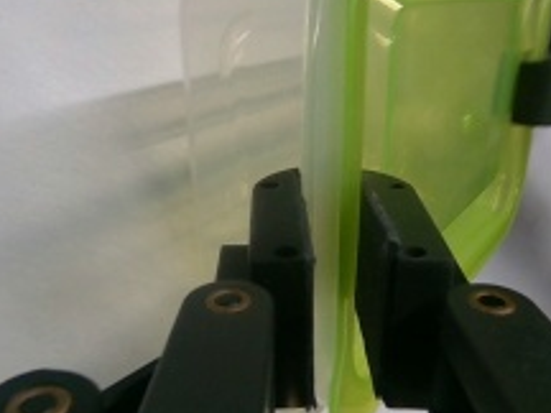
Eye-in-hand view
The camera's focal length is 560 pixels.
which is deeper the spot at <235, 286> or the spot at <210, 207>
[A] the spot at <235, 286>
[B] the spot at <210, 207>
B
For this image, determine the depth of the spot at <52, 57>.
[A] 0.310 m
[B] 0.668 m
[C] 0.143 m
C
Work out how far the spot at <164, 90> is from the spot at <235, 286>.
[A] 0.297 m
[B] 0.508 m
[C] 0.102 m
[D] 0.174 m
C
From the camera, how far is the spot at <192, 151>?
[A] 0.165 m
[B] 0.333 m
[C] 0.671 m
A
Now determine: the spot at <465, 373> or the spot at <330, 52>, which is farther from the camera?
[A] the spot at <465, 373>
[B] the spot at <330, 52>
B
Need depth of the spot at <164, 90> from the camera.
[A] 0.472 m
[B] 0.279 m
[C] 0.165 m
C
What is the true 3D distance from the spot at <192, 151> to the spot at <330, 52>?
[A] 0.075 m
[B] 0.035 m
A
